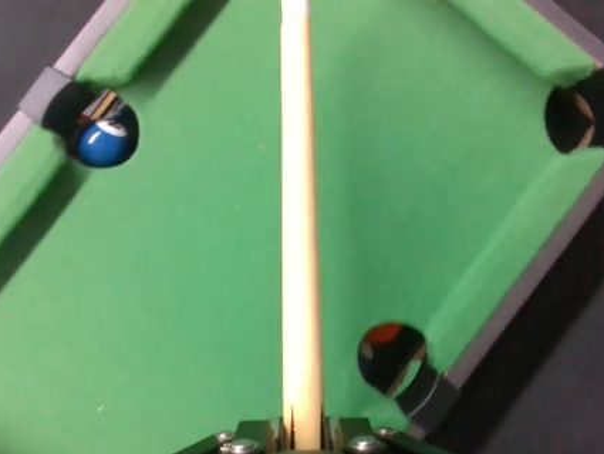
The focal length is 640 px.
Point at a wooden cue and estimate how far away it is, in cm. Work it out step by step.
Pixel: (299, 214)
Edge pixels: (282, 225), (318, 225)
Apparent span = 318 - 282 = 36 px
True span: about 1.1 cm
Depth = focal length * true span / apparent span = 640 * 1.1 / 36 = 19.6 cm
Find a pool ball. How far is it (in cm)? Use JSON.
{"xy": [385, 339], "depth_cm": 33.9}
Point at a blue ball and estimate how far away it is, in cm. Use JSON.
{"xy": [107, 140], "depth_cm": 29.9}
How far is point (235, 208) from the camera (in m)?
0.30
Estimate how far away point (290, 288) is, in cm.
18.5
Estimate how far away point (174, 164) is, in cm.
29.9
